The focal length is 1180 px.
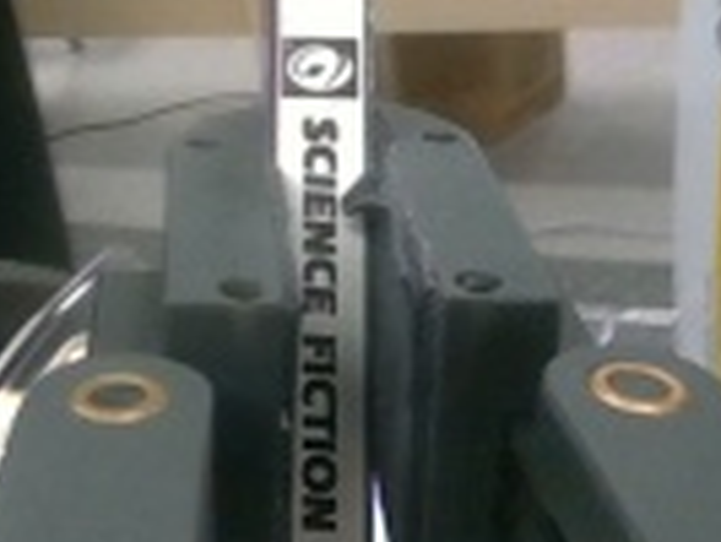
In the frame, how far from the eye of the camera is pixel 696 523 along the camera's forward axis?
0.065m

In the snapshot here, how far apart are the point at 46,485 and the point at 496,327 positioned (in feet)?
0.105

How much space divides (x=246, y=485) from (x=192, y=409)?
15 millimetres

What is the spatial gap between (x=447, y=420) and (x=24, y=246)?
1.588 m

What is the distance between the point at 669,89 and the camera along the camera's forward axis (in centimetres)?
215.9

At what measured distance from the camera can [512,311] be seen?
8.0cm

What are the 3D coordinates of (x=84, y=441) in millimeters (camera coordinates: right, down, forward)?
(-15, 9, 65)

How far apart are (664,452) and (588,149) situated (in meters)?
1.988

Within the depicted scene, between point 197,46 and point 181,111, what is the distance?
1.013 feet

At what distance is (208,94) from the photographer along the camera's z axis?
2367 mm

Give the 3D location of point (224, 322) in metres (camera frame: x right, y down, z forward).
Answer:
(-0.009, 0.003, 0.078)

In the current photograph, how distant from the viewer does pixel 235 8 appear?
1753 mm

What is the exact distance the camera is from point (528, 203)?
1.901 meters

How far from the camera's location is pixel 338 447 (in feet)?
0.317

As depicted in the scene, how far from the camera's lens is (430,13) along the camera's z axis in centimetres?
166.8

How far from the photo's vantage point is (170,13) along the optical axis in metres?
1.790

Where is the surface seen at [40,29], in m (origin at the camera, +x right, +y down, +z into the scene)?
(-0.528, -0.396, 1.877)
